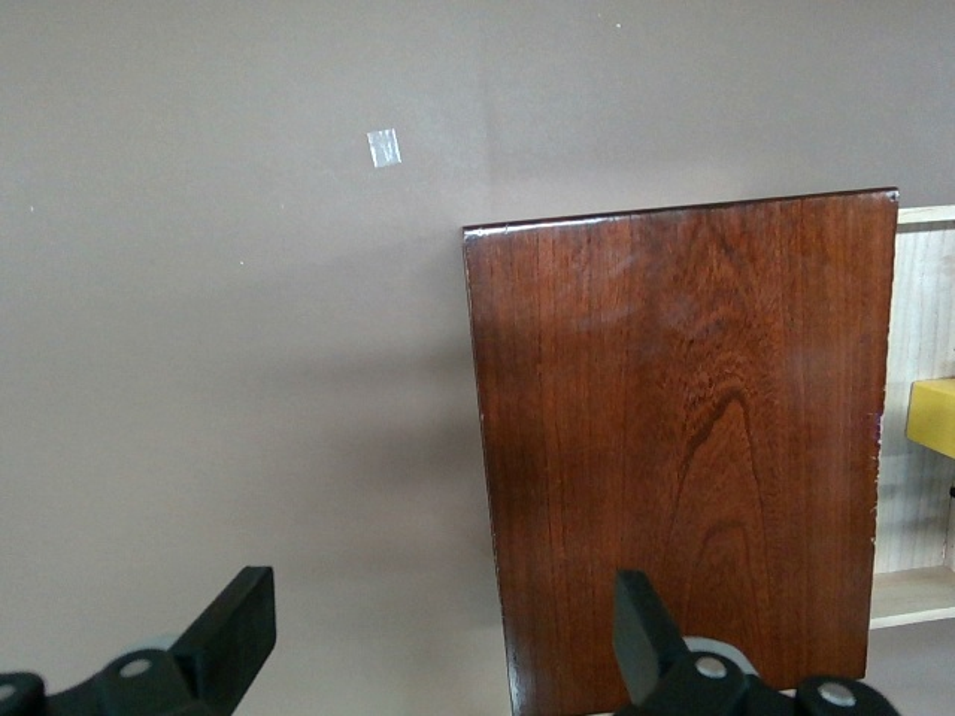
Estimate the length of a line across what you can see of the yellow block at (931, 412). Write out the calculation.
Real span ≈ 5.3 cm
Endpoints: (931, 381), (931, 448)
Span in the image = 448 - 381 = 67 px
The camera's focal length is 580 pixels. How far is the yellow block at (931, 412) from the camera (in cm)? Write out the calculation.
Depth = focal length · real span / span in the image = 580 · 5.3 / 67 = 45.9 cm
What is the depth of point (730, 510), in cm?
37.3
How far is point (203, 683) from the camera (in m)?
0.12
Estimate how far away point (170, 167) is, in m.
0.50
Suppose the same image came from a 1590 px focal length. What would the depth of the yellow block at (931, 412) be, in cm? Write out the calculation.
Depth = focal length · real span / span in the image = 1590 · 5.3 / 67 = 125.8 cm
